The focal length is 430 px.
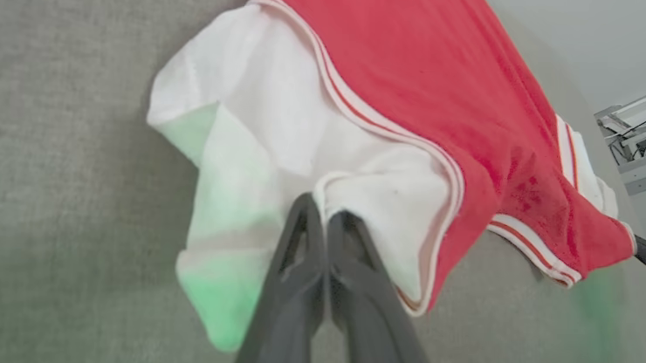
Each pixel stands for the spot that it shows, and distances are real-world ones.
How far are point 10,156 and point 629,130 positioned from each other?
74.37 inches

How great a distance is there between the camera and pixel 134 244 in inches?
5.68

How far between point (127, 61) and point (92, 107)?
23 mm

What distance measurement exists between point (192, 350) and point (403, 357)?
4.21 inches

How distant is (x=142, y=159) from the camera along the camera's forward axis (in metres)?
0.15

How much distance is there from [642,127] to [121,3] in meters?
1.85

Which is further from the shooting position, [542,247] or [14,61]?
[542,247]

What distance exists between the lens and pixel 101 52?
150 millimetres

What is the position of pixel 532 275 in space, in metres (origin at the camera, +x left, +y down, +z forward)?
(-0.151, 0.067, 0.313)

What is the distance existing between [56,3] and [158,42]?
0.04m

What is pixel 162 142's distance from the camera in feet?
0.51

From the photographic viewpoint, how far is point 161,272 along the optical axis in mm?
148

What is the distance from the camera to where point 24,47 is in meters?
0.14

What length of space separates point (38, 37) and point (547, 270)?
1.101 ft

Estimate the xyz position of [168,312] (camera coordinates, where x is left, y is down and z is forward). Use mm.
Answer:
(51, 44, 147)

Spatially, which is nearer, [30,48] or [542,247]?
[30,48]

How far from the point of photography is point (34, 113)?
0.13m

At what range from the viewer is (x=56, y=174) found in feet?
0.44

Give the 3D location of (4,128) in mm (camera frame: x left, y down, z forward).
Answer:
(97, -16, 128)

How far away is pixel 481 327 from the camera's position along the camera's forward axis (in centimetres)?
25.3

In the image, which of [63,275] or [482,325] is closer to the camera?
[63,275]
